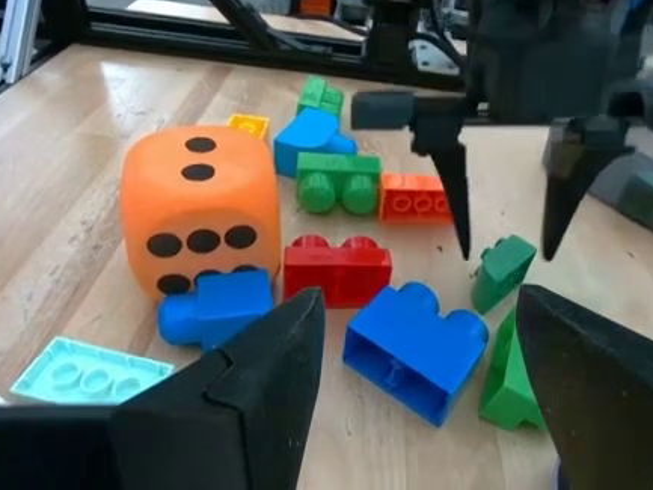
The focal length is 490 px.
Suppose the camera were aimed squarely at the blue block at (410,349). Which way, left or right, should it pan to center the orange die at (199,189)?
left

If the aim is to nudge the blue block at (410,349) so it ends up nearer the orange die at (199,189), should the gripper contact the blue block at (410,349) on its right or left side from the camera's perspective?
right

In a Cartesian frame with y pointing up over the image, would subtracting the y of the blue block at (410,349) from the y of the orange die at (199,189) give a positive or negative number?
positive

